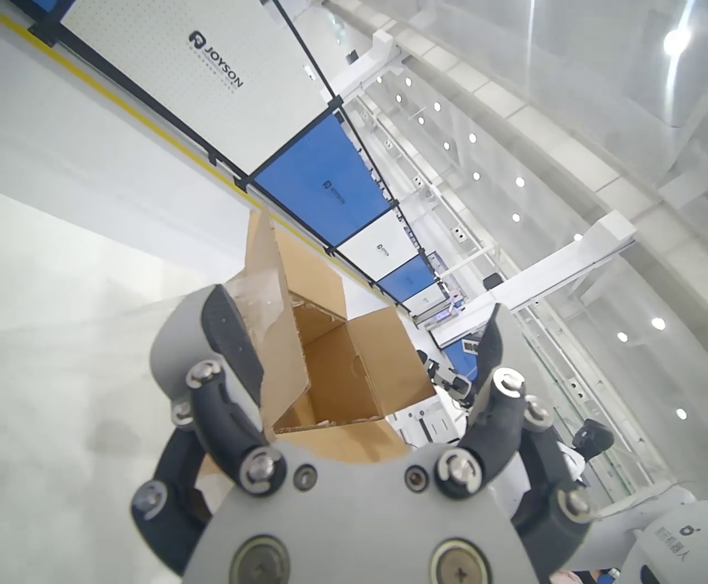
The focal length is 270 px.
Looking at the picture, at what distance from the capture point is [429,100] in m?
6.935

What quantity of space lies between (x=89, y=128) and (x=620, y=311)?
7.987m

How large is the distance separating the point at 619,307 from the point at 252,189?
7.085 meters

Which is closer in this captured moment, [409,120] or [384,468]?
[384,468]

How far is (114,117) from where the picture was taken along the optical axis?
4.752 ft

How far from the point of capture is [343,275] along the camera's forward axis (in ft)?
12.031

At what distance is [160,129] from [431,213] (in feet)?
22.176

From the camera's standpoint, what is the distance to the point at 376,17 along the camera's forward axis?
21.404 ft

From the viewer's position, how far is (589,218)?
15.514 ft

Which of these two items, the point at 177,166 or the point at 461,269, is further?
the point at 461,269

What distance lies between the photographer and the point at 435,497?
57 millimetres

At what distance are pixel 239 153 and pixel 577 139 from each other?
18.826 ft

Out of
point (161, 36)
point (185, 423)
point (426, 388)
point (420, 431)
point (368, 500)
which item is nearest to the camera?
point (368, 500)

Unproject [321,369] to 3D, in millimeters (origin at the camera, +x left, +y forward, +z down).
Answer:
(93, 623, 182)

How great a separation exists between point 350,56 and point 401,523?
921.3 centimetres

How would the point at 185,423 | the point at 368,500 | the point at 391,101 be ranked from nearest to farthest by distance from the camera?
the point at 368,500
the point at 185,423
the point at 391,101

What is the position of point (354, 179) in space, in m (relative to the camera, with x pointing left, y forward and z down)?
(0.062, 2.833, -1.219)

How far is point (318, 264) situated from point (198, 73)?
6.790ft

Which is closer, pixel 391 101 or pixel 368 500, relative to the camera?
pixel 368 500

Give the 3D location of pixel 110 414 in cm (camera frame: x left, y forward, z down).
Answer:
(29.0, 28.6, 14.1)

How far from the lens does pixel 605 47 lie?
323.4 centimetres

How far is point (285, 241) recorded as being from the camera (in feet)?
1.665

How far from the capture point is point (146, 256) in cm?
44.0
